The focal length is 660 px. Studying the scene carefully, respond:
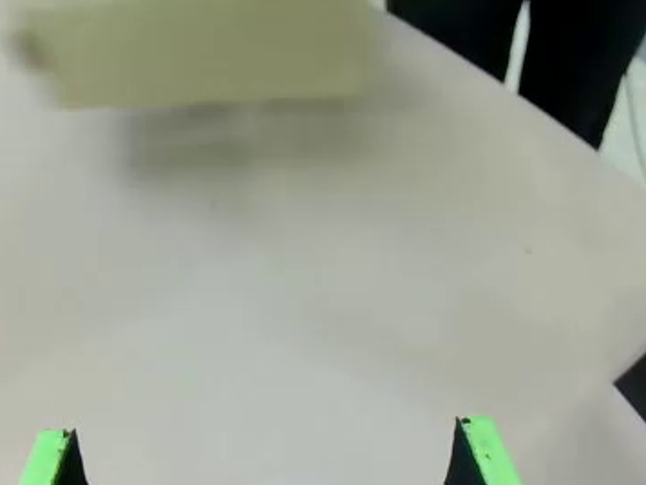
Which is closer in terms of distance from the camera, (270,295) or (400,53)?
(270,295)

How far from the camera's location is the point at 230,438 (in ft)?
1.138

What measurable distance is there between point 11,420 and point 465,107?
14.20 inches

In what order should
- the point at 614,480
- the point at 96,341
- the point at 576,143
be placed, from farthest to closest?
the point at 576,143 > the point at 96,341 > the point at 614,480

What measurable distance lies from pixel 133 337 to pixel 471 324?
7.83 inches

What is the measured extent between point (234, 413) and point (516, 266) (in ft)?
0.615

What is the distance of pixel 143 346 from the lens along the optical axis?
375 millimetres

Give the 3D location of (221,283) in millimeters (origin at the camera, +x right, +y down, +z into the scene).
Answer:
(-61, 24, 393)

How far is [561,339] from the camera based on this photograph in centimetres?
36.6

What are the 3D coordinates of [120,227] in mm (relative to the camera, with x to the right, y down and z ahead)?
(-131, -11, 415)

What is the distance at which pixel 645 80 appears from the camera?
1628 millimetres

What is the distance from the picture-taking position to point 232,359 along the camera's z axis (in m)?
0.370

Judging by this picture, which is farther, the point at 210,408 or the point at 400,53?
the point at 400,53

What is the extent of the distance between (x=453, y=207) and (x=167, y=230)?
0.182m

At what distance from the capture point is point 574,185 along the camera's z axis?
16.29 inches

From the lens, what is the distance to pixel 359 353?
0.367m

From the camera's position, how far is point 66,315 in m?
0.387
